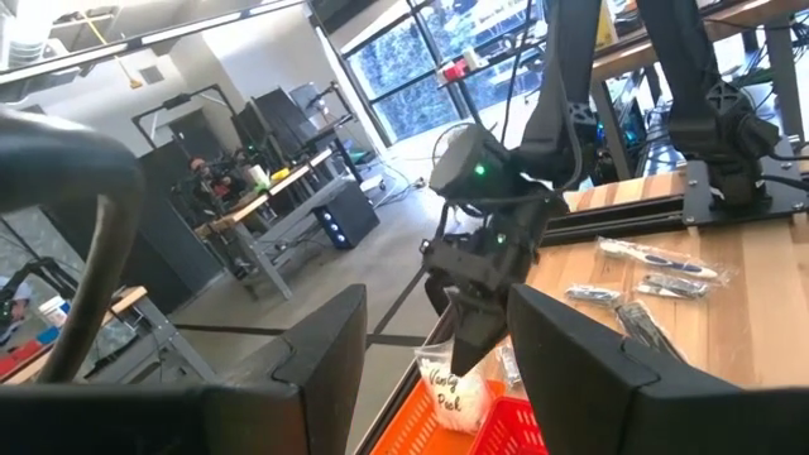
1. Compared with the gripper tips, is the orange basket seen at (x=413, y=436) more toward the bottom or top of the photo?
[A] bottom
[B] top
A
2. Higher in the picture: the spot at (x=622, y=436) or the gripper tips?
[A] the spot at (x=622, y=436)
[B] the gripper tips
B
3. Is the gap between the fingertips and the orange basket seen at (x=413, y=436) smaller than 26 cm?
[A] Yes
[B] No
B
